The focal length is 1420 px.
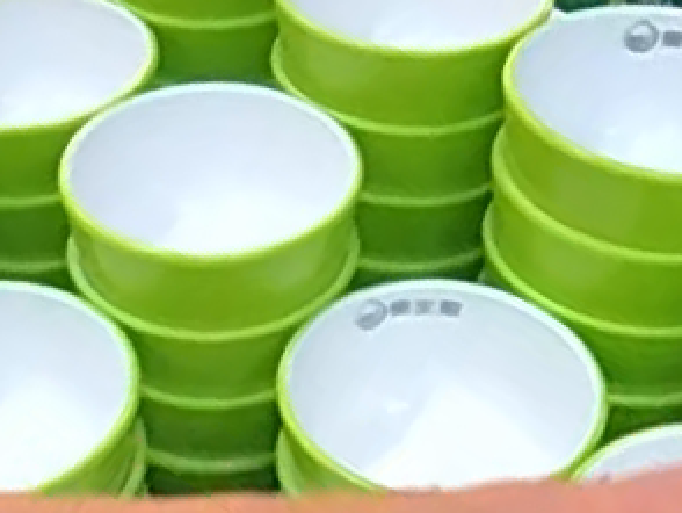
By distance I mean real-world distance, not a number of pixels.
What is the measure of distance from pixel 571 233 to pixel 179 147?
15.5cm

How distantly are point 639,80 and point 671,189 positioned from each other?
8.2cm

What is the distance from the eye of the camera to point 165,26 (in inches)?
24.05

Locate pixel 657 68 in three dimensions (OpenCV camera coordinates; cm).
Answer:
(12.1, -7.2, 55.1)

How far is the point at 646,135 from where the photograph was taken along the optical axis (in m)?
0.56

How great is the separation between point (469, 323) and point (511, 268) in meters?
0.03

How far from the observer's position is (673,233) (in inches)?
19.33

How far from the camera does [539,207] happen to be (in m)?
0.51

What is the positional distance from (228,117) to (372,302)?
0.10 meters

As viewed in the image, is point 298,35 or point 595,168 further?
point 298,35

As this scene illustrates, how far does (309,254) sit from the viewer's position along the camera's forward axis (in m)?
0.50

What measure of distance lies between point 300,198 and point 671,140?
0.15m

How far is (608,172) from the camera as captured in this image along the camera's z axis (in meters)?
0.49

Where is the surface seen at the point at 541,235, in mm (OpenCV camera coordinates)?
(71, -7, 511)

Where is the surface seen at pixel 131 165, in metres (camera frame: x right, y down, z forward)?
(-0.081, -0.035, 0.544)

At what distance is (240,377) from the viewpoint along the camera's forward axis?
523mm

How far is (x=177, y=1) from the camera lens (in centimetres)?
61.6

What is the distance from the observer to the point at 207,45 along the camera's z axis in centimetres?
61.3
